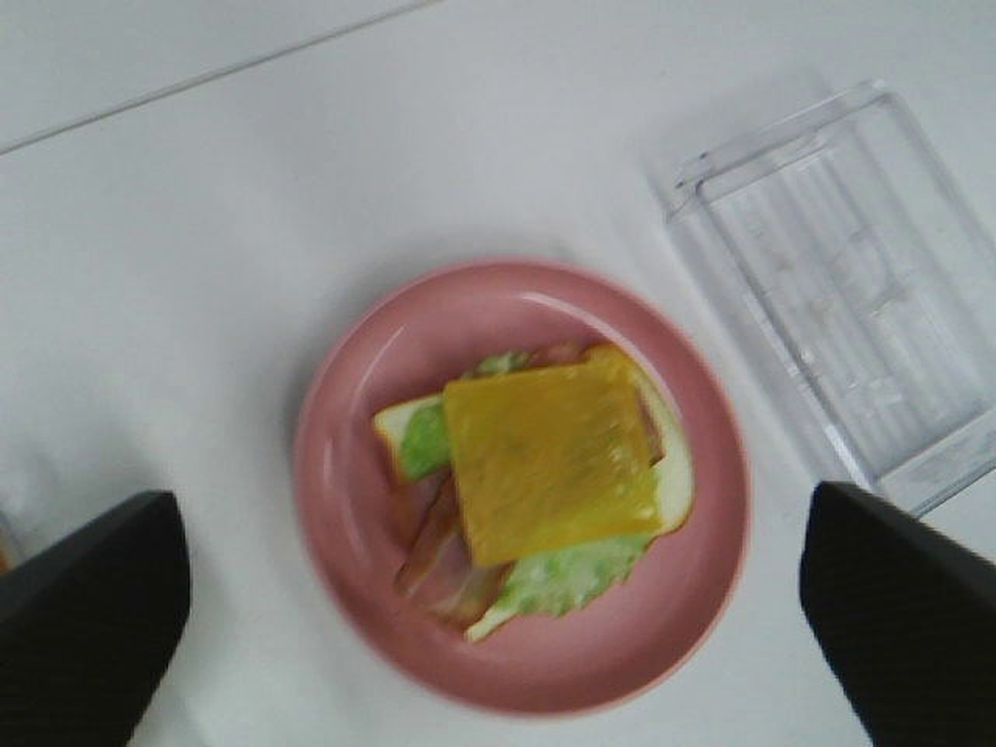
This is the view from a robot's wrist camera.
### which way in the cam pic up or down so the jaws face the round pink plate at pixel [582, 660]
down

### How far does the hand have to reach forward to get level with the round pink plate at pixel [582, 660]? Give it in centimeters. Digits only.
17.2

### Find the left/right offset of the round pink plate at pixel [582, 660] relative to the tips of the gripper. Give it in centimeters. Digits only. Positive means right.
4.2

